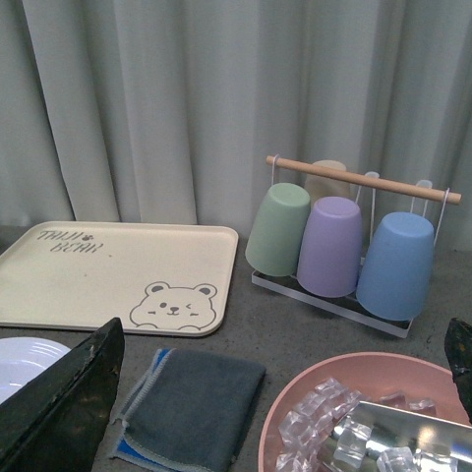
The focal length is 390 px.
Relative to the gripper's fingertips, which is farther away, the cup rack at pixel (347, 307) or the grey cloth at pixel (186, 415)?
cup rack
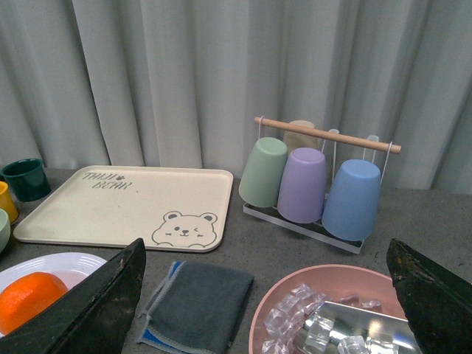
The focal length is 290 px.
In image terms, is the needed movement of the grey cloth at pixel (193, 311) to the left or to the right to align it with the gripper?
right
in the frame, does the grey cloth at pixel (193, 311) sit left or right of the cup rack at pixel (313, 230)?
left
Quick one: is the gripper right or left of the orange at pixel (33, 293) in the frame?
right
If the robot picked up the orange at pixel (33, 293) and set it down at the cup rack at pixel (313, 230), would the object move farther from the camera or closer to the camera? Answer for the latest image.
farther
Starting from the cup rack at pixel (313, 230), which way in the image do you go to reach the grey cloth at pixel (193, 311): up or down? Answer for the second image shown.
down
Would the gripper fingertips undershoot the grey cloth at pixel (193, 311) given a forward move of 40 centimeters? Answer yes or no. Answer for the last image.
no
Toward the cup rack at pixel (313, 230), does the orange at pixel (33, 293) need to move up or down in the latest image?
up
